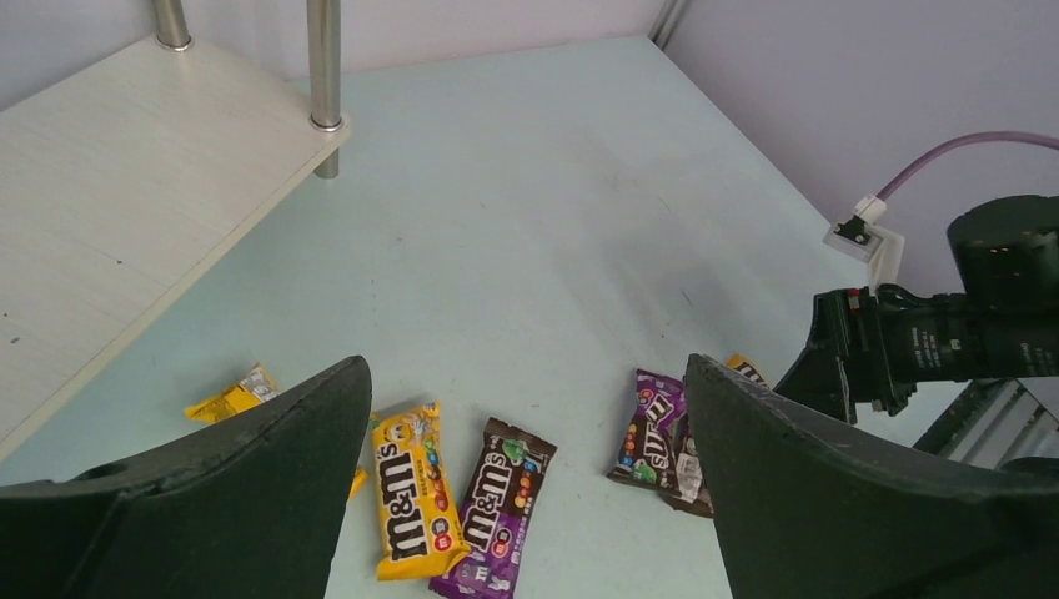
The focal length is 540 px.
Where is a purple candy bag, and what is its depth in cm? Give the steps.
Position in the image: (516, 456)
Edge pixels: (462, 505), (527, 528)
Size in the image = √((527 − 462)² + (528 − 505)²) = 69 px
Actual size ≈ 5.2 cm
Depth = focal length × actual size ÷ size in the image = 540 × 5.2 ÷ 69 = 40.7 cm
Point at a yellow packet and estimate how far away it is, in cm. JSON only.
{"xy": [425, 545], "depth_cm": 37.4}
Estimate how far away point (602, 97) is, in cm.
76.3
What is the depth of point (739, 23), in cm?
81.7
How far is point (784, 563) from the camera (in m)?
0.09
